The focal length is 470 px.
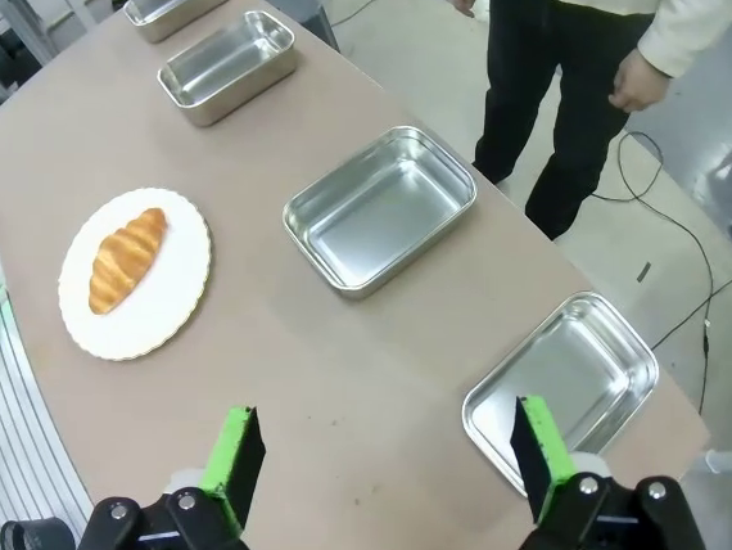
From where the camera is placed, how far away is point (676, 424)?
0.411m

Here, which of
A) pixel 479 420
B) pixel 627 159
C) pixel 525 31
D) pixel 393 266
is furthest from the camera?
pixel 627 159

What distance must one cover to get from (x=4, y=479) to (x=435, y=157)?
879 millimetres

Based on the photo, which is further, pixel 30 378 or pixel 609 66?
pixel 609 66

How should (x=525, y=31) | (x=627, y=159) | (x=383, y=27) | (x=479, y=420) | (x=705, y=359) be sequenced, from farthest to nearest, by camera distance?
(x=383, y=27) > (x=627, y=159) > (x=705, y=359) > (x=525, y=31) > (x=479, y=420)

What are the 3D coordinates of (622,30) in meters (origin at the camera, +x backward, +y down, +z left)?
(-0.624, -0.415, -0.432)

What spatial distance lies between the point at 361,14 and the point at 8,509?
2248 mm

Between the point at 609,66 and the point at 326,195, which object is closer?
the point at 326,195

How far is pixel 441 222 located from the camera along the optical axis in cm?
50.5

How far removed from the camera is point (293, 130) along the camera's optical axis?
582 mm

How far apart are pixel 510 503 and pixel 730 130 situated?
2.085 m

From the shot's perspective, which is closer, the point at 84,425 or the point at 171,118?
the point at 84,425

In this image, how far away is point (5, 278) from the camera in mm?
554

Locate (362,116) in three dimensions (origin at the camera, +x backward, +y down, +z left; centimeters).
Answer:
(-57.9, -20.6, 0.4)

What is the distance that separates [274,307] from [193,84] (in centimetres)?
38.9

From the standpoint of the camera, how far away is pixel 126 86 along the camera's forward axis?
66.0 cm

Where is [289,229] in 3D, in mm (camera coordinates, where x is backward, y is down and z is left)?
(-468, -47, 78)

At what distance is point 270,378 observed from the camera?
469 mm

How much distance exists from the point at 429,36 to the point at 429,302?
5.843ft

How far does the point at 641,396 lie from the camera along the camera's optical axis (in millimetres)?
379

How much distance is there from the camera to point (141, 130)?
61.6cm

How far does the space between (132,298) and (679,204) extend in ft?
5.782

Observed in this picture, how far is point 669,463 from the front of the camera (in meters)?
0.396
